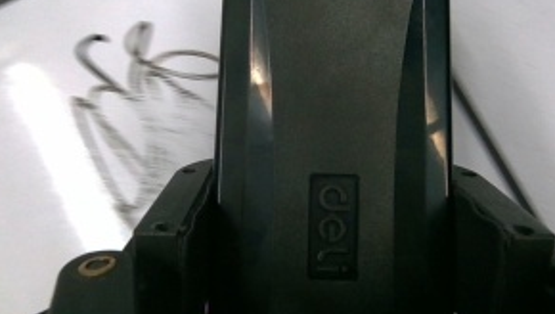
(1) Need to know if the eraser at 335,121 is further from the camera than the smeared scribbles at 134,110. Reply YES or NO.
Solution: NO
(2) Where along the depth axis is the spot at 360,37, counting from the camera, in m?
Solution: Around 0.077 m.
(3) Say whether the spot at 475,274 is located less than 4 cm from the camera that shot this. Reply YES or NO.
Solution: NO
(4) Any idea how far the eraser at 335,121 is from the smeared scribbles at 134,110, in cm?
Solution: 6.4 cm
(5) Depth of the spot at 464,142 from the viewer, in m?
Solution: Its depth is about 0.117 m.
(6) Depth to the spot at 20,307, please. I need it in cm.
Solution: The depth is 10.9 cm.
